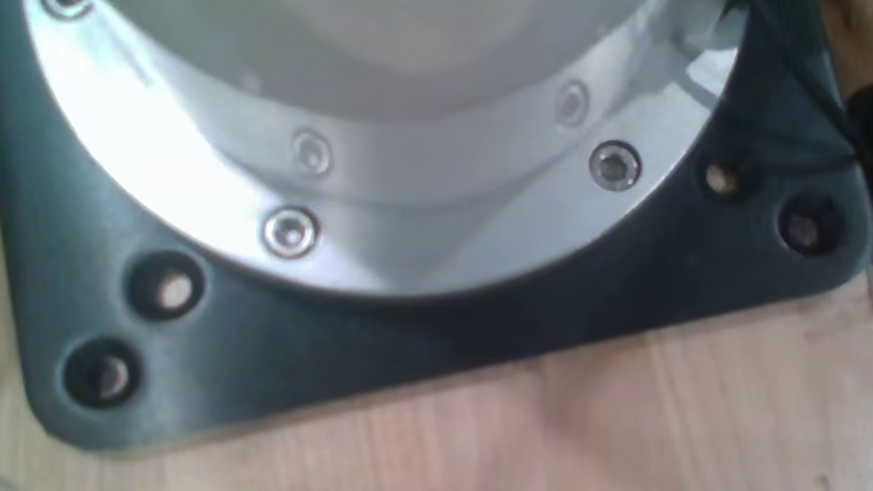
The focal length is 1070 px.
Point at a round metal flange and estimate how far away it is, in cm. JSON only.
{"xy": [525, 211], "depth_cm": 15.4}
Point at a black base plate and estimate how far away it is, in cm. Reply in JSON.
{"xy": [263, 348], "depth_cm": 18.2}
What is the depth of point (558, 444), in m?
0.19
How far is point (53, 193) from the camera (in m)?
0.18
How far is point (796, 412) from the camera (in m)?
0.20
